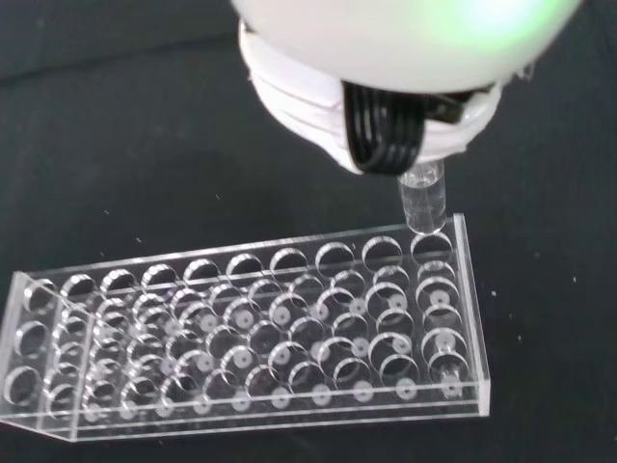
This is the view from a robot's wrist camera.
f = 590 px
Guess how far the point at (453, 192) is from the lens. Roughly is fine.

38 cm.

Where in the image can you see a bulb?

This photo doesn't show any bulb.

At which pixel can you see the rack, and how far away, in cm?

(250, 332), 36 cm

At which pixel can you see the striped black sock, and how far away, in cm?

There isn't a striped black sock in this view.

